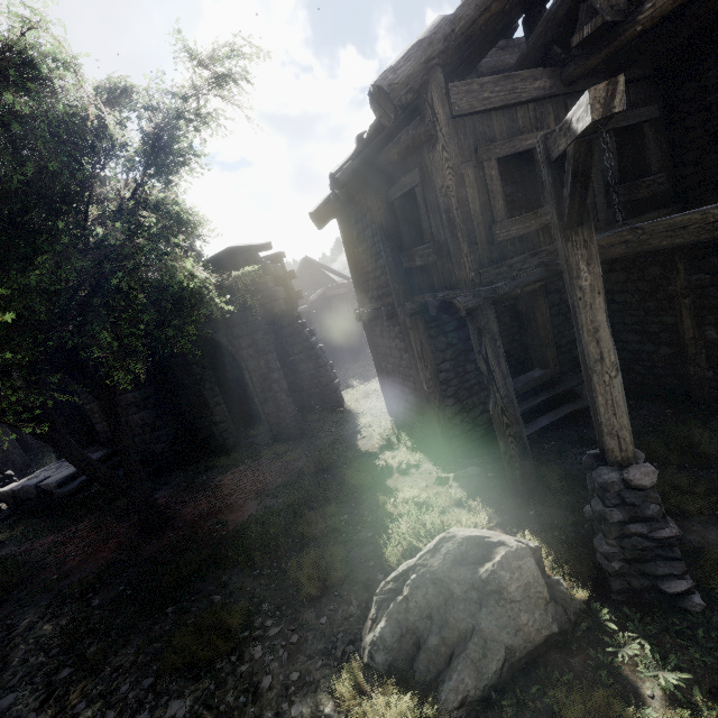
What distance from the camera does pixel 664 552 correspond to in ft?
12.9

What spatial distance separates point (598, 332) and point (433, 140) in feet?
12.1

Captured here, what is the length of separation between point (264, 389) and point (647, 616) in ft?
35.9

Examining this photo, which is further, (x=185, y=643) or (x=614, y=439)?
(x=185, y=643)

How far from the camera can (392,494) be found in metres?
7.09

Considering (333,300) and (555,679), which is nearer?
(555,679)

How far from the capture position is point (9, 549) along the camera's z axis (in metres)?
9.84

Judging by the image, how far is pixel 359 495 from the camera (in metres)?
7.72

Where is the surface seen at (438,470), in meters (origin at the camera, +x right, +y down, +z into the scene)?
(1.72, 2.43, 7.80)

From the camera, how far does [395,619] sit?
12.9 ft

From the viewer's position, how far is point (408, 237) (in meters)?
7.06

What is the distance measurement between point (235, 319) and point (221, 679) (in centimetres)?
965

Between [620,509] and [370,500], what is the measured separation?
454 cm

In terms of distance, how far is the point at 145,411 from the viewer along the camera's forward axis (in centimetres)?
1292

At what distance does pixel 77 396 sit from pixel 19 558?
255 inches

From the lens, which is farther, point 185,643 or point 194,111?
point 194,111

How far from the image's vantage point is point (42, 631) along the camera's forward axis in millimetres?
6129

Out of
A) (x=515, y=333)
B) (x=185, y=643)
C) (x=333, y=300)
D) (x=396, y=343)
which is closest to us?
(x=185, y=643)

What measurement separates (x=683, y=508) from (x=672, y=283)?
4.54 m

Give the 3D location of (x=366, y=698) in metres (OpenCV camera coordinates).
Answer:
(0.08, 3.57, 3.78)

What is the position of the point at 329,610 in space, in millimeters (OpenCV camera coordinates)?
(-413, 3502, 4992)

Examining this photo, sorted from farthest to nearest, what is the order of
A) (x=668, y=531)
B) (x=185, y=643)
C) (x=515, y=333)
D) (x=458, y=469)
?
1. (x=515, y=333)
2. (x=458, y=469)
3. (x=185, y=643)
4. (x=668, y=531)

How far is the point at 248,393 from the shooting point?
16.8m
